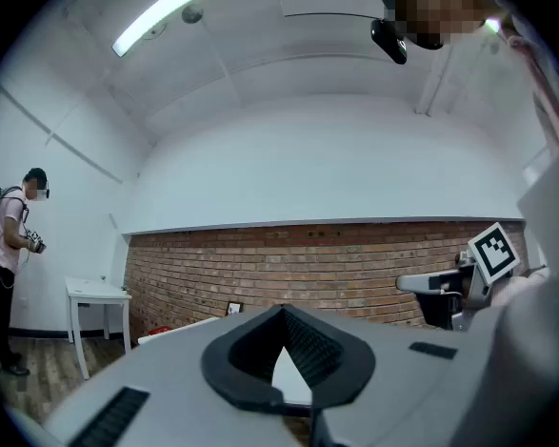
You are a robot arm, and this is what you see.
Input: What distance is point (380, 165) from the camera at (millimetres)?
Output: 879mm
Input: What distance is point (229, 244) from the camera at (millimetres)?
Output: 1075mm
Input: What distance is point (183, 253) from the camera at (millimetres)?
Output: 1144mm
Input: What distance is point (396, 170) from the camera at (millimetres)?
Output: 840mm
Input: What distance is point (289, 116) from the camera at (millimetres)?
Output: 1256mm
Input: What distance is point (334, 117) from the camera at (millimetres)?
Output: 1125mm
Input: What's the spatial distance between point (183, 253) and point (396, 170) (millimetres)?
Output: 1861mm
